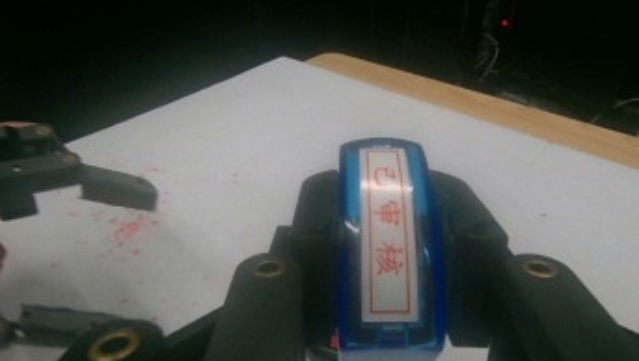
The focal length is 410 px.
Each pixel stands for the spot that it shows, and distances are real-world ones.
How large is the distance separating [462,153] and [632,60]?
141.5 centimetres

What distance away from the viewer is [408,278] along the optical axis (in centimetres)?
8.2

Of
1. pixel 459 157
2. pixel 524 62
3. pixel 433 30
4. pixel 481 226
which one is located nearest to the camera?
pixel 481 226

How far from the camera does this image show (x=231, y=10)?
1.001 meters

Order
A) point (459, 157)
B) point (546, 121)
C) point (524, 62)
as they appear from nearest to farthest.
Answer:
1. point (459, 157)
2. point (546, 121)
3. point (524, 62)

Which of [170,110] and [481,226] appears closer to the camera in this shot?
[481,226]

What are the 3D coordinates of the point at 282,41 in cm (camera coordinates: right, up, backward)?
(-10.2, 38.9, -115.9)

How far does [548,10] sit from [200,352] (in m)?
1.875

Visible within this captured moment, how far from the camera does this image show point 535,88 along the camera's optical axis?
1.704 meters

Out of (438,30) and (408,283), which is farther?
(438,30)

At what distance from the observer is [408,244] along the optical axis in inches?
3.31

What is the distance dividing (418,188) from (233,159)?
1.080 ft

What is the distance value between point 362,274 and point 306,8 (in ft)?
4.056

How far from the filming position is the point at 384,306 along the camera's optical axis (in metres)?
0.081

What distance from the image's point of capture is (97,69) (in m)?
0.785

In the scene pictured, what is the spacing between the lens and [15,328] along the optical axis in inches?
6.97

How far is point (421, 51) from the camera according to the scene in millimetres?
1482

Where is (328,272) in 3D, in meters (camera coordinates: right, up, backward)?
(0.002, -0.018, -0.079)

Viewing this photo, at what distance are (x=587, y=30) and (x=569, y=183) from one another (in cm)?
147.0

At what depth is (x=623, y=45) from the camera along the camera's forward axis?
1.352 meters

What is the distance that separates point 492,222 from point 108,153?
430 mm

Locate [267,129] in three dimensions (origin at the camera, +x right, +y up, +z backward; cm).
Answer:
(-5.5, 5.5, -44.3)

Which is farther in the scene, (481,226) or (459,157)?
(459,157)
